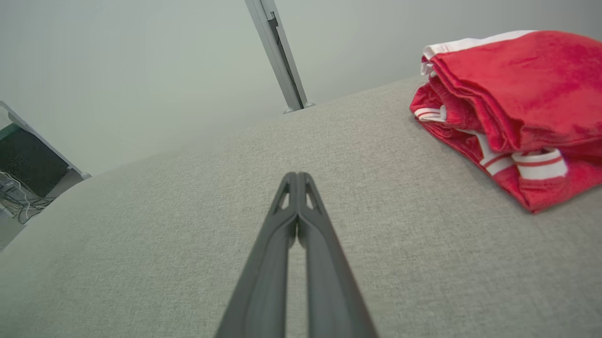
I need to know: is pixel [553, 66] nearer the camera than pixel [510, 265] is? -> no
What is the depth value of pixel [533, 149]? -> 6.0 inches
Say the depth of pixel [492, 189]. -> 7.2 inches
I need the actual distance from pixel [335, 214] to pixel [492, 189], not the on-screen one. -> 5.1 inches
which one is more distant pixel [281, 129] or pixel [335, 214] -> pixel [281, 129]
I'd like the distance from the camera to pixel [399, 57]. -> 23.9 inches
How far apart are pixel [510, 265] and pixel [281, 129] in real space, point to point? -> 12.5 inches
